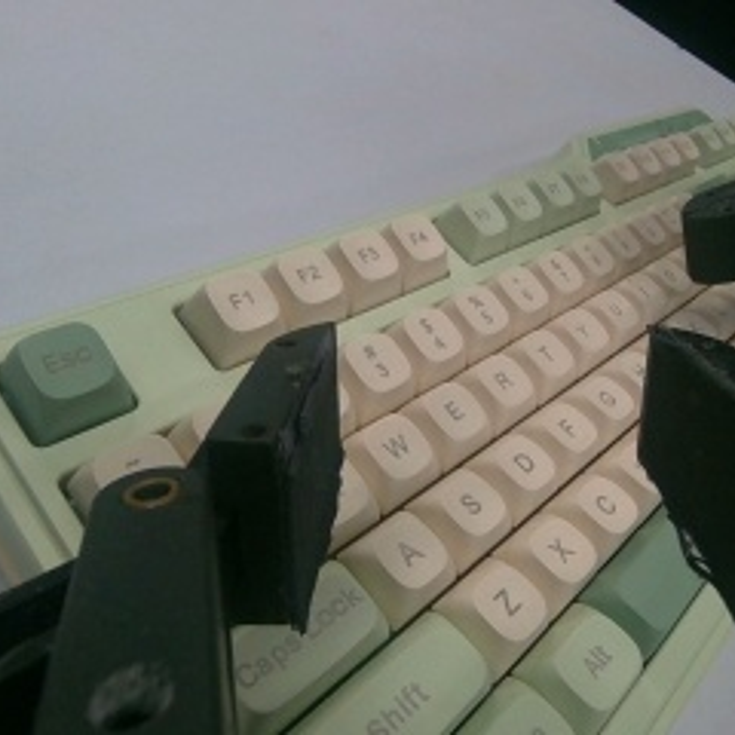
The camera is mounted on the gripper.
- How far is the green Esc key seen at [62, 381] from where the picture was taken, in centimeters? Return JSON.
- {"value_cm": 11.8}
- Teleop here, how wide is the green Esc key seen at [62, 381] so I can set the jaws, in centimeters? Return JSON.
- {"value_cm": 2.0}
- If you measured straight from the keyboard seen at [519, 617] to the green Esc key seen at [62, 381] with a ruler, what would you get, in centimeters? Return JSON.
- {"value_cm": 9.4}
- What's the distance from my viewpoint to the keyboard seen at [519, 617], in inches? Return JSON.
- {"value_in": 4.9}
